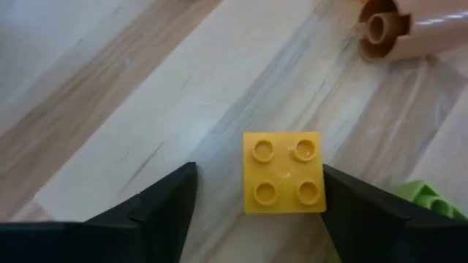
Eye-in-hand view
1. In this image, is the plain yellow brick narrower than 0.53 inches?
no
2. Can you tell how far the plain yellow brick is from the camera?
around 3.7 inches
